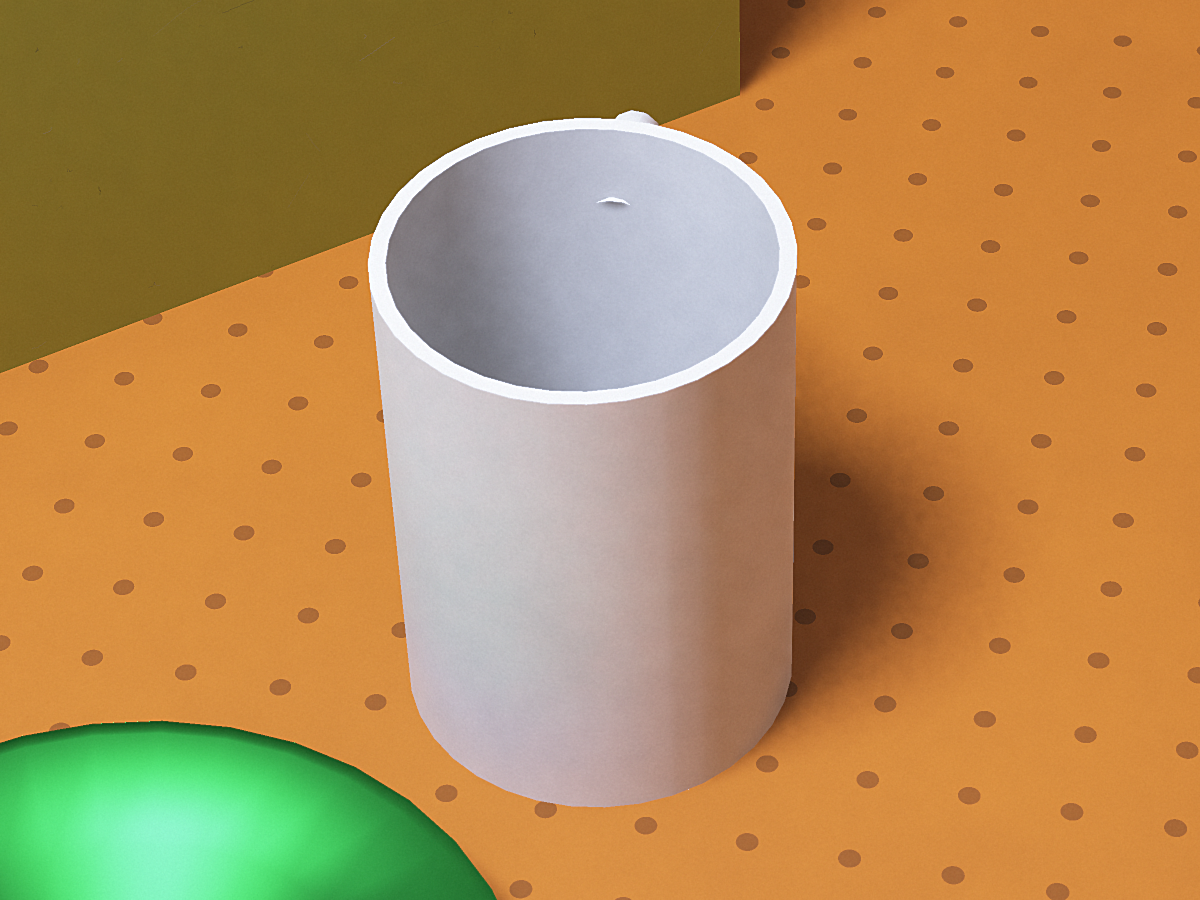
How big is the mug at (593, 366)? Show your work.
Actual span ≈ 12.9 cm
Opposite edges: (568, 119), (638, 803)
Span in pixels = √((638 − 568)² + (803 − 119)²) = 688 px
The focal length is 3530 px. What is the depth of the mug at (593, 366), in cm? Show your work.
Distance from the camera = focal length × actual span ÷ span in pixels = 3530 × 12.9 ÷ 688 = 66.2 cm
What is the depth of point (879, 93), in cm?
81.0
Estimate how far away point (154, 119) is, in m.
0.730
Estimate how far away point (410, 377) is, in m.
0.605
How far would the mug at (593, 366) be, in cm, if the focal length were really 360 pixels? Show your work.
Distance from the camera = focal length × actual span ÷ span in pixels = 360 × 12.9 ÷ 688 = 6.8 cm
